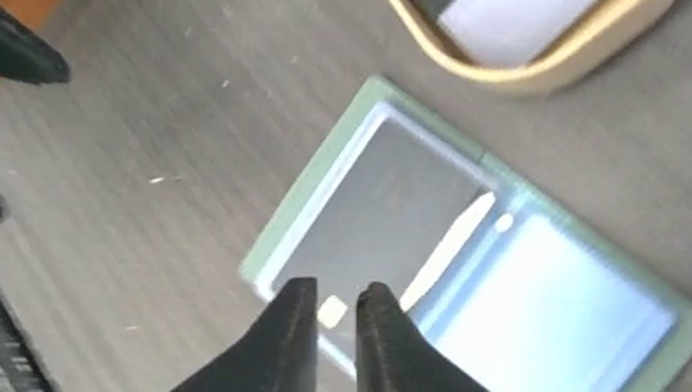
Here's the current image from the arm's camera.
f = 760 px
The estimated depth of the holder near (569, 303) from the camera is 0.28 m.
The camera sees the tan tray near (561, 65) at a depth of 0.25 m.
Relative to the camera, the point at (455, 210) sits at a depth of 0.30 m.
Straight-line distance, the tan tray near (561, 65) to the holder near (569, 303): 0.09 m.
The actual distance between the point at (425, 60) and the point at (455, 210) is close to 0.06 m.
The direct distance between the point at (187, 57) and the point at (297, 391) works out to 0.29 m.
